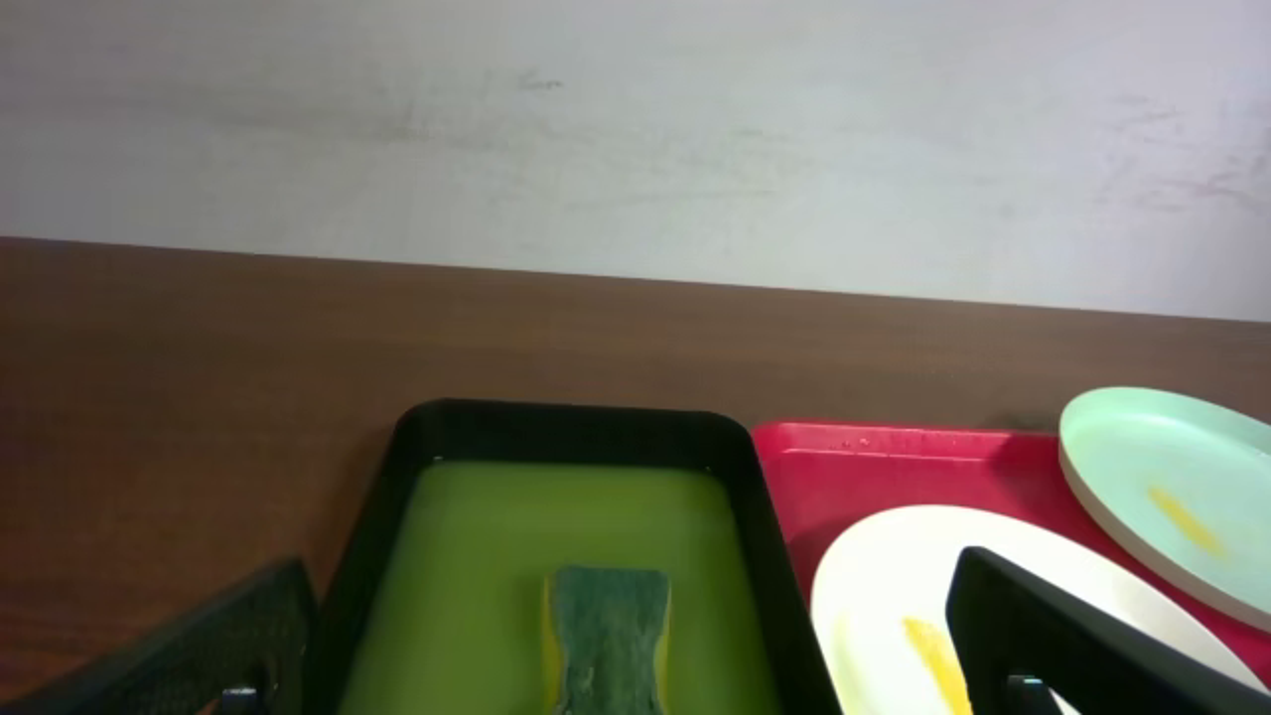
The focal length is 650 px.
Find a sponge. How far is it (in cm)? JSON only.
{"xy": [606, 604], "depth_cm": 26.0}
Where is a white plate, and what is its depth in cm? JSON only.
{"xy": [884, 572], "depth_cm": 31.7}
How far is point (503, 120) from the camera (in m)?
0.546
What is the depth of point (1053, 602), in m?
0.074
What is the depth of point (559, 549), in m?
0.315
